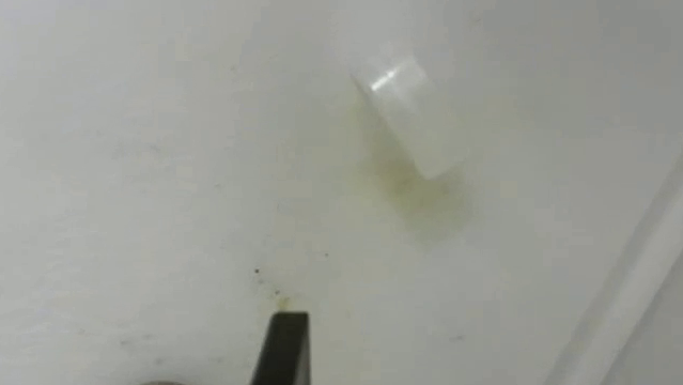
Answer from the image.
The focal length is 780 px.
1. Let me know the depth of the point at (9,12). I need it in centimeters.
25.9 cm
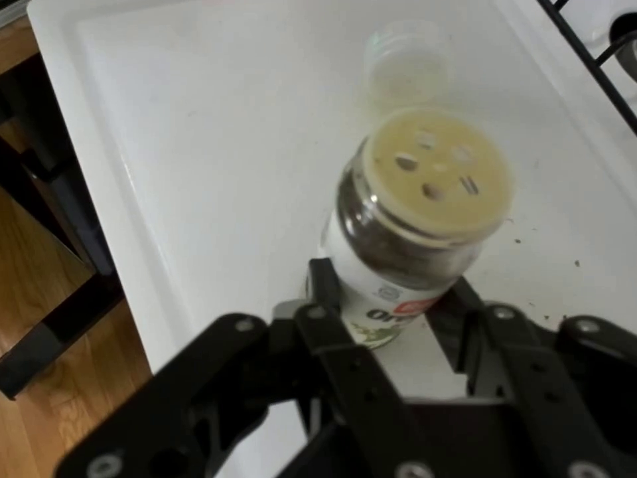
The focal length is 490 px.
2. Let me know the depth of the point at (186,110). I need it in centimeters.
23.9 cm
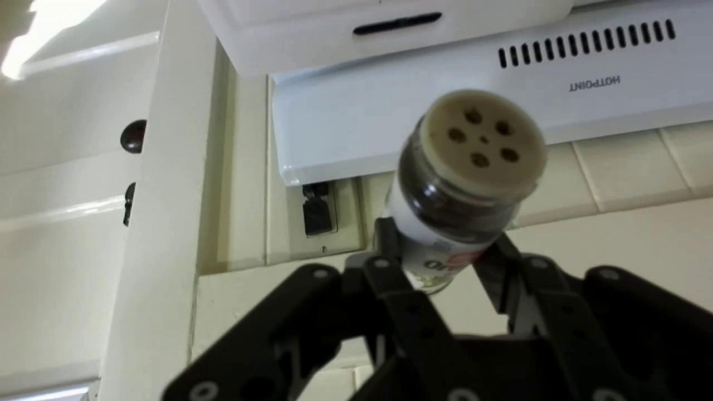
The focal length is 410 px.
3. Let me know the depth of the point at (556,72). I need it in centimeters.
37.1 cm
